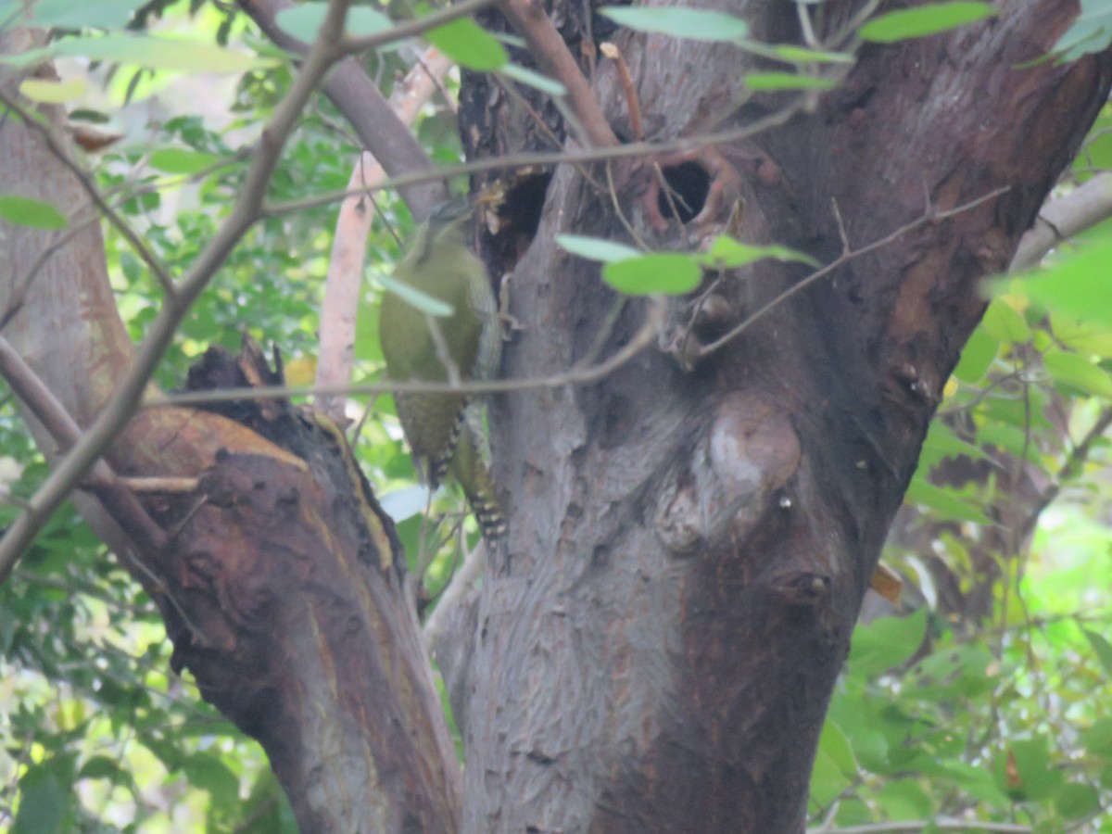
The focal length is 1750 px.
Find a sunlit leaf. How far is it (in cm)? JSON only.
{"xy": [746, 254], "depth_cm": 103.2}
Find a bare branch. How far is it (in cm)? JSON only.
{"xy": [557, 157], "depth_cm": 103.7}
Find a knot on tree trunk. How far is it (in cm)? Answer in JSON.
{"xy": [729, 477], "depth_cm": 146.2}
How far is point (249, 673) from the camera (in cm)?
168.3
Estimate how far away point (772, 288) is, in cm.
156.5
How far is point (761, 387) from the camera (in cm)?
153.7
